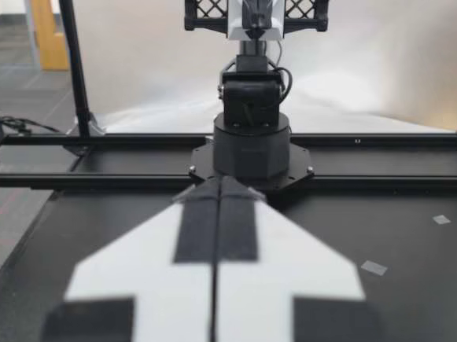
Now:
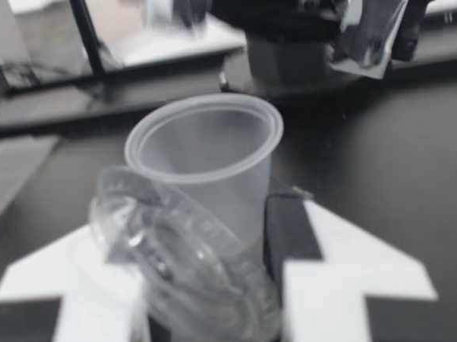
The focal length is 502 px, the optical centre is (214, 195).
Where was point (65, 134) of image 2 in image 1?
[60, 189]
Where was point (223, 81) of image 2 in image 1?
[192, 167]
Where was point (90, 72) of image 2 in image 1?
[78, 135]
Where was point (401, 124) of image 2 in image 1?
[315, 223]
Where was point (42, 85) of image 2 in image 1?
[33, 138]
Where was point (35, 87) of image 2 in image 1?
[26, 139]
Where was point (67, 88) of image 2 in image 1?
[56, 145]
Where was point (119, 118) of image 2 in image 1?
[105, 182]
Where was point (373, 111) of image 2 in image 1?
[298, 209]
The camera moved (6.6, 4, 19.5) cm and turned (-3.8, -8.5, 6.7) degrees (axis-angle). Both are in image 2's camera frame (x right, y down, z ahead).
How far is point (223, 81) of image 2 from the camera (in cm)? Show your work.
Match in image 1: (192, 167)
Lens distortion: small
Without the rotation = (192, 167) rotated by (3.8, 8.5, -6.7) degrees = (261, 132)
Disparity in y = 132 - 81 = 51 px
Pixels from centre = 132 - 195 = -63 px
Depth = (focal length · move down - pixels from centre · move ahead) / disparity = (502 · 4 - (-63) · 19.5) / 51 = (2008 - (-1228.5)) / 51 = 3236.5 / 51 = 63.5 cm
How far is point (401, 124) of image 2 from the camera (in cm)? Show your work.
Match in image 1: (315, 223)
Lens distortion: small
Without the rotation = (315, 223) rotated by (3.8, 8.5, -6.7) degrees = (396, 173)
Disparity in y = 173 - 124 = 49 px
Pixels from centre = 173 - 195 = -22 px
Depth = (focal length · move down - pixels from centre · move ahead) / disparity = (502 · 4 - (-22) · 19.5) / 49 = (2008 - (-429)) / 49 = 2437 / 49 = 49.7 cm
